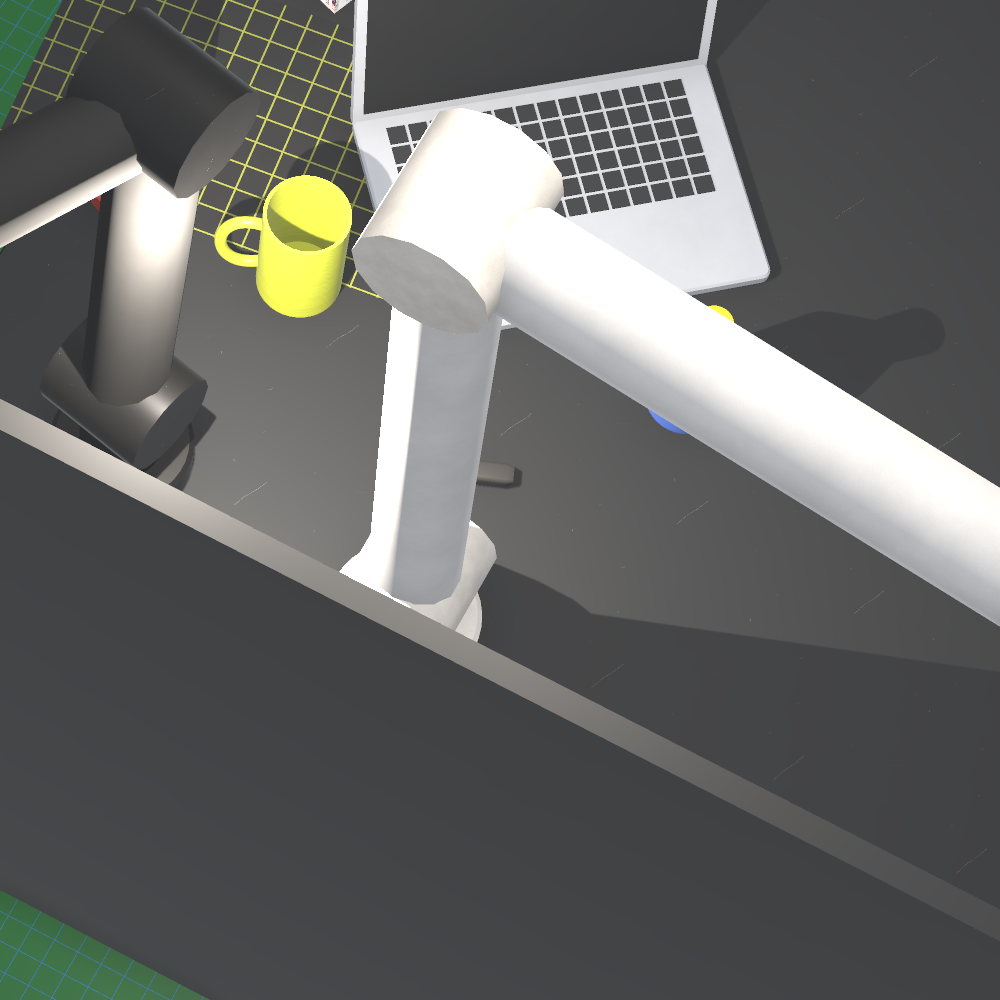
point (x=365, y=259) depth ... 6.6 ft
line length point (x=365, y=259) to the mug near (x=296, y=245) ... 2.5 ft
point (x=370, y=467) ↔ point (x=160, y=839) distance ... 1.4 ft
